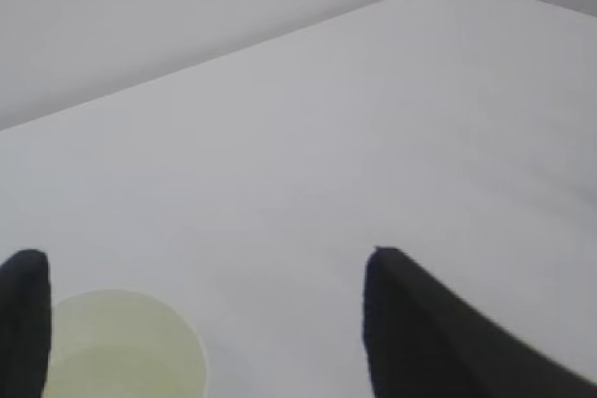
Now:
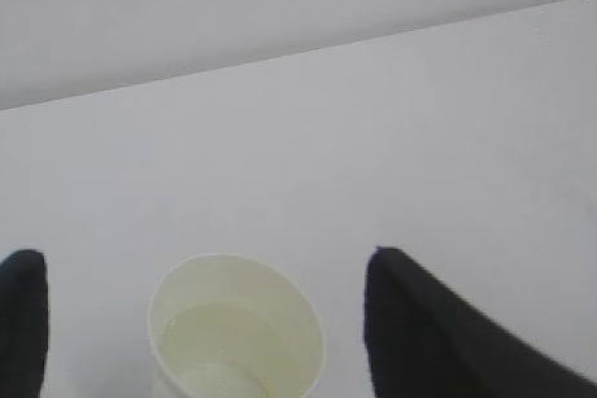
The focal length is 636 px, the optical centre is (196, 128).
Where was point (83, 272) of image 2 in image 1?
out of view
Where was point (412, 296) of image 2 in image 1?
on the gripper
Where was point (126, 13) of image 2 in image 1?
out of view
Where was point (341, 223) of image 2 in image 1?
[234, 233]
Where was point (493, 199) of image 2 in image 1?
[378, 182]
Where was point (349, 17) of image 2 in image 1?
[220, 28]
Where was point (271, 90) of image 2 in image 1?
[151, 111]
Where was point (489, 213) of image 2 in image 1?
[376, 196]
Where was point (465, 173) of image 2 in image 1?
[348, 161]
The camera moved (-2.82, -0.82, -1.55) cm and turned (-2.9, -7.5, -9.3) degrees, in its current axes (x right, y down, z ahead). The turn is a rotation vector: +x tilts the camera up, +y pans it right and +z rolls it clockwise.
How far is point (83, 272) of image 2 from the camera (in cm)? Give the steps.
Match in image 1: out of view, so can't triangulate
Depth ≈ 37.0 cm
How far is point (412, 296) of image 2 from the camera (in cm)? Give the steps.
Match in image 1: it moves with the camera, so can't triangulate
Depth ≈ 9.7 cm
